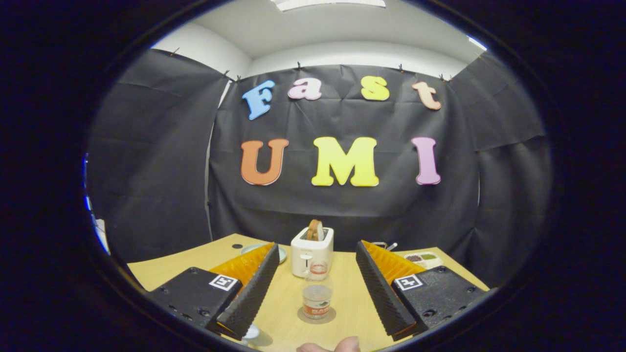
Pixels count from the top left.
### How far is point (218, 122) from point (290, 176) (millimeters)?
852 millimeters

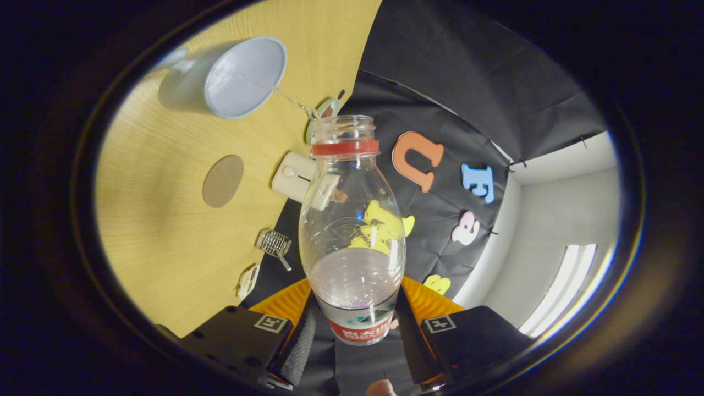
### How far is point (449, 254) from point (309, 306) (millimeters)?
1192 millimeters

